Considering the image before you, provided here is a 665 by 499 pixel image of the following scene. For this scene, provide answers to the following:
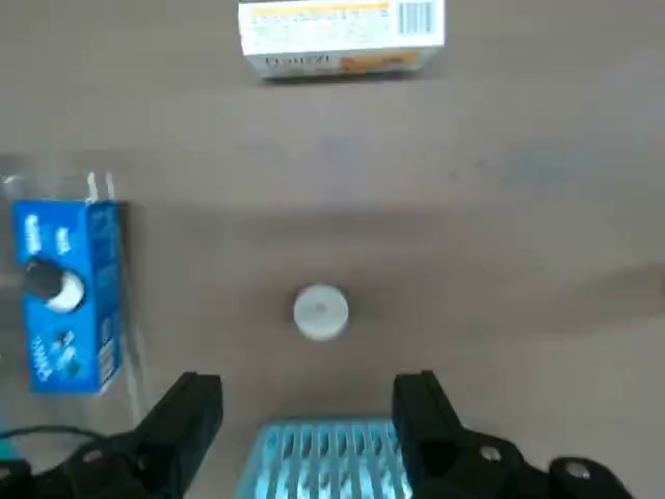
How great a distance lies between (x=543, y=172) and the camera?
423 mm

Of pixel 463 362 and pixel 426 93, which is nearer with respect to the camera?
pixel 426 93

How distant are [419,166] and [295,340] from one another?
0.23 metres

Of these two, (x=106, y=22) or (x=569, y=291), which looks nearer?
(x=106, y=22)

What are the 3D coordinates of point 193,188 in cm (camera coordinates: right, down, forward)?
(-14.7, -6.8, 41.6)

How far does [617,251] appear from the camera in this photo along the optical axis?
44.4 cm

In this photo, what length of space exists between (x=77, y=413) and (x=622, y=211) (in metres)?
0.66

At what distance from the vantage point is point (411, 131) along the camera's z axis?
411 millimetres

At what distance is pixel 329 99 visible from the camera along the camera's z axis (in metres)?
0.40

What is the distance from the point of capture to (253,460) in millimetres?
415

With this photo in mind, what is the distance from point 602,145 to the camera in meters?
0.42

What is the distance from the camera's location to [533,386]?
0.48 meters

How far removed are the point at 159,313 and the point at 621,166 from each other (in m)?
0.53

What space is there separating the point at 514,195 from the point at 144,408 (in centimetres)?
48.2

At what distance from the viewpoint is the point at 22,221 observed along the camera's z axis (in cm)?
33.9

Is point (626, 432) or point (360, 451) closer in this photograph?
point (360, 451)

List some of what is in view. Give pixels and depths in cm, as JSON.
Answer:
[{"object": "supermarket display table", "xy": [499, 208], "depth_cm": 43.0}, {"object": "blue basket", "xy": [327, 457], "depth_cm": 40.7}]

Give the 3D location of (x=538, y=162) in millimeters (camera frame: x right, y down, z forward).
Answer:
(214, -96, 421)
